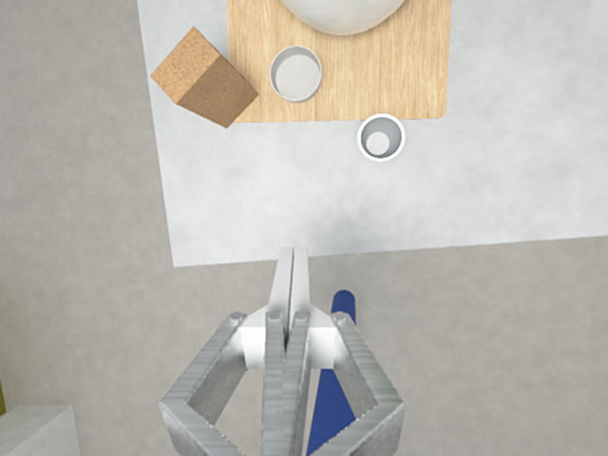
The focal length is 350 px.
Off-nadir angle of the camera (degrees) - 10 degrees
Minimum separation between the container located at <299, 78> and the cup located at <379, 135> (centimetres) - 8.0 cm
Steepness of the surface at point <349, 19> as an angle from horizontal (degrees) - 85 degrees
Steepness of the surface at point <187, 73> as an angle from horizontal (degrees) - 0 degrees
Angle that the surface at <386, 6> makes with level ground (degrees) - 85 degrees
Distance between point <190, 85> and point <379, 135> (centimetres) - 25.7 cm
